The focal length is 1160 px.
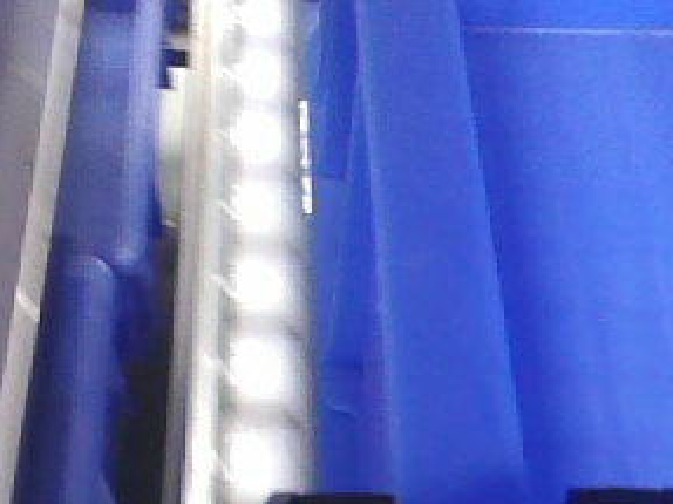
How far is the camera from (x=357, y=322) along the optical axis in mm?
330

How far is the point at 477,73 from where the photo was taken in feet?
1.219

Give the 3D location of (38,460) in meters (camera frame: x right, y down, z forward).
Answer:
(-0.096, 0.068, 0.394)

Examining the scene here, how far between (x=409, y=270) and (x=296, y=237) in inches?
11.36

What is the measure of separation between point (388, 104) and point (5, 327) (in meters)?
0.270

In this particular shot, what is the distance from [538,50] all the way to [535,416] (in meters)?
0.131

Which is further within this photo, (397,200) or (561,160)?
(561,160)

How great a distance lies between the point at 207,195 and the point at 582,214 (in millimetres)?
149

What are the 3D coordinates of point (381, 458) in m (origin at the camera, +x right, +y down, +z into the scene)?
(0.006, 0.028, 0.156)

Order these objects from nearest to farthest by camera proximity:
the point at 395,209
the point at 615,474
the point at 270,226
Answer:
the point at 395,209, the point at 615,474, the point at 270,226

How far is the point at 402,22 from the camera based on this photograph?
0.518ft

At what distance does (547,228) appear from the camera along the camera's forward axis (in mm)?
347

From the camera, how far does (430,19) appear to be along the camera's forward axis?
0.521 feet

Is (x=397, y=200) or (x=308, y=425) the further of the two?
(x=308, y=425)

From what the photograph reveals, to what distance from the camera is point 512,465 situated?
0.120 meters

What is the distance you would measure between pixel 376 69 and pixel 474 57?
23.1 cm

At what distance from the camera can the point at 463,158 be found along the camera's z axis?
0.144 m

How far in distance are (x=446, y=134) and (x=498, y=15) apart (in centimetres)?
24.6

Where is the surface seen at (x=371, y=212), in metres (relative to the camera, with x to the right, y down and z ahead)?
(0.004, -0.005, 0.151)

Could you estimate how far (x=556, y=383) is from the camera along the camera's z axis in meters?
0.317

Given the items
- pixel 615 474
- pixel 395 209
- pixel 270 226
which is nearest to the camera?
pixel 395 209

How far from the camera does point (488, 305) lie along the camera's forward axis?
131mm

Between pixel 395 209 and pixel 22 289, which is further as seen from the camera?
pixel 22 289
